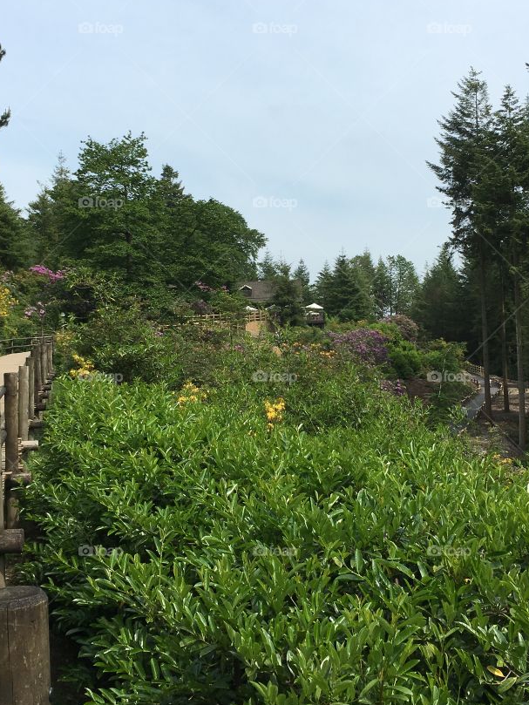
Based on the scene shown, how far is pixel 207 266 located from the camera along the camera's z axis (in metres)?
41.0

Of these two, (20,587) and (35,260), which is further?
(35,260)

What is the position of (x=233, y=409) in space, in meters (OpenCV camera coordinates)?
(-0.37, 0.67, 8.40)

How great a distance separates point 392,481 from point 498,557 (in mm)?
964

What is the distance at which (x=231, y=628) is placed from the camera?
2.44m

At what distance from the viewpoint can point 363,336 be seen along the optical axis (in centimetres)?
3583

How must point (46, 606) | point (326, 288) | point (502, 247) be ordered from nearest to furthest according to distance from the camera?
point (46, 606)
point (502, 247)
point (326, 288)

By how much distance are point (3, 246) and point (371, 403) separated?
143 feet

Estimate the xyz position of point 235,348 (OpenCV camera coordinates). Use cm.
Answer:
(-70, -12, 1710)

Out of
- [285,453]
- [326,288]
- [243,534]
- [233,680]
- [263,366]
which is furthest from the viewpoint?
[326,288]

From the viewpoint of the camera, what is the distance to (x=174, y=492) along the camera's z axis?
4517mm

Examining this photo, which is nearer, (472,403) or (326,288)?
(472,403)

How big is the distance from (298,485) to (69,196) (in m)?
40.7

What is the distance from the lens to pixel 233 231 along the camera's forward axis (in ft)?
147

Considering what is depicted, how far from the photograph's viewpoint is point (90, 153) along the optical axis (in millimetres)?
37710

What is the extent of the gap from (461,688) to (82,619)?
226 cm

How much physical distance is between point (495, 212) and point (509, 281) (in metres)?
6.77

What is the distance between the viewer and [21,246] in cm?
4899

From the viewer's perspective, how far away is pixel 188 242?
137 ft

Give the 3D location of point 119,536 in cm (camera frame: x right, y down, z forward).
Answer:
(-88, 111, 429)

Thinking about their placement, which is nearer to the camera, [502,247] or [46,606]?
[46,606]

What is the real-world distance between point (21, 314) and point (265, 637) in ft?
127

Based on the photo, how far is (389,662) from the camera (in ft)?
7.41
